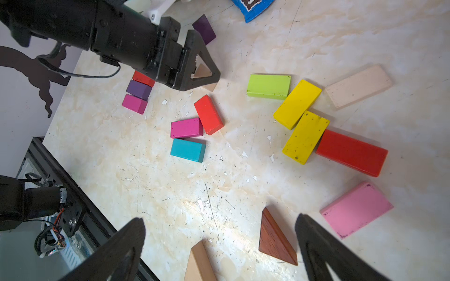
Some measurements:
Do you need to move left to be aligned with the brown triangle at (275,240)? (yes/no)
No.
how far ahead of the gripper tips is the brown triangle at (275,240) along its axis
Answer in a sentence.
To be level with the brown triangle at (275,240), the gripper must still advance 0.049 m.
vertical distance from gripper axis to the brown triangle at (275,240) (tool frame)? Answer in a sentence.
In the end effector frame, the vertical misalignment between the approach axis and the brown triangle at (275,240) is 0.094 m down.
